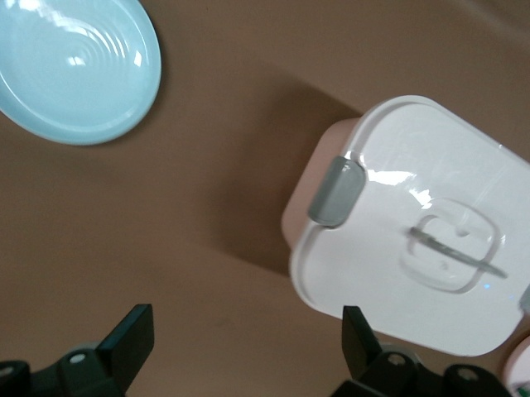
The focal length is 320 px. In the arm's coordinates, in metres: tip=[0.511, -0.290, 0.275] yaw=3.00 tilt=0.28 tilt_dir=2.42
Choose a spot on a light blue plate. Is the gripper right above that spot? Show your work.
Light blue plate: pixel (81, 66)
Where the gripper would land: (210, 200)
Error right in the image ≈ -0.132 m
Error up in the image ≈ 0.165 m
Image right, in the arm's axes = (cos(yaw), sin(yaw)) = (cos(3.00), sin(3.00)) = (-0.990, 0.141)
Image up, in the arm's axes = (-sin(yaw), cos(yaw)) = (-0.141, -0.990)
Move = error right × image right + error up × image up = -0.132 × (-0.990, 0.141) + 0.165 × (-0.141, -0.990) = (0.107, -0.182) m
New position = tip + move = (0.511, -0.290) + (0.107, -0.182) = (0.618, -0.472) m
Distance to move = √(0.107² + (-0.182)²) = 0.211 m
Lined up (within 0.02 m)? 0.211 ≥ 0.02, so no
